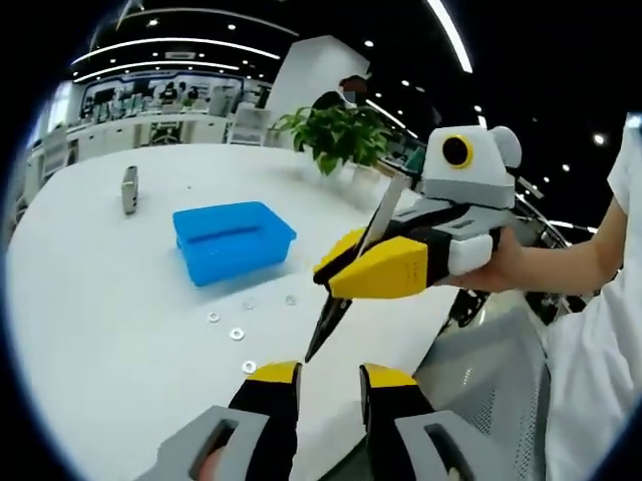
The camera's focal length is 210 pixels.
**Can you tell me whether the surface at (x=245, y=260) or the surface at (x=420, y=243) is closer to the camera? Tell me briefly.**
The surface at (x=420, y=243), I think.

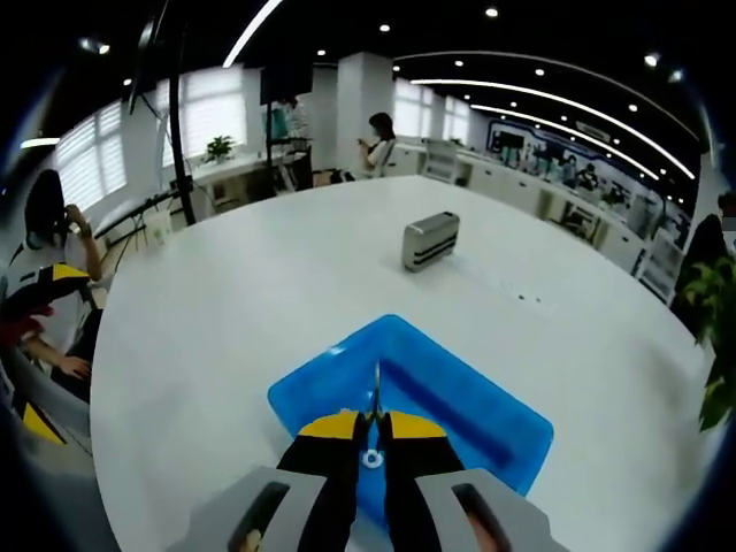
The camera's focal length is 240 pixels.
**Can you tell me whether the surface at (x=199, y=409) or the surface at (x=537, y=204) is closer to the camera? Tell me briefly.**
The surface at (x=199, y=409), I think.

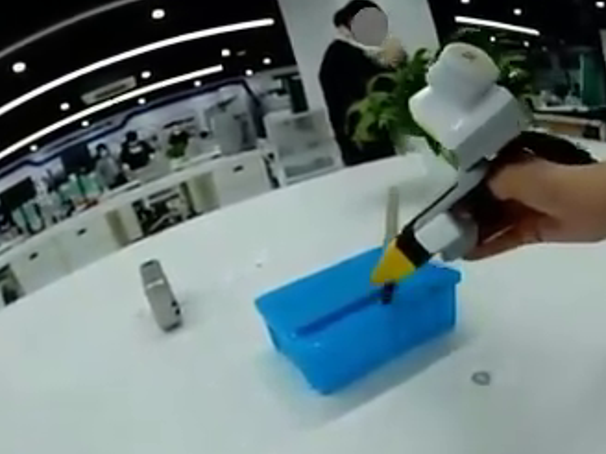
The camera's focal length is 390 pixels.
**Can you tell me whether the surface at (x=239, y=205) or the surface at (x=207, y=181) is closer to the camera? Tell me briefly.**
The surface at (x=239, y=205), I think.

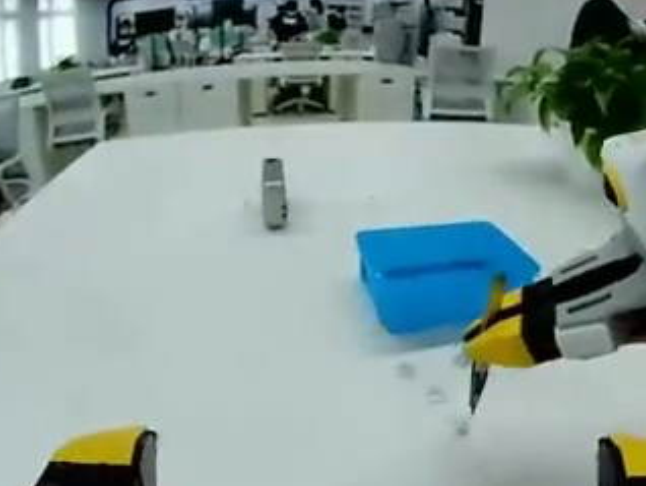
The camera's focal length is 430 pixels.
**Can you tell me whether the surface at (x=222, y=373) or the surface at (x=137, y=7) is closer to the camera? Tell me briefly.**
The surface at (x=222, y=373), I think.

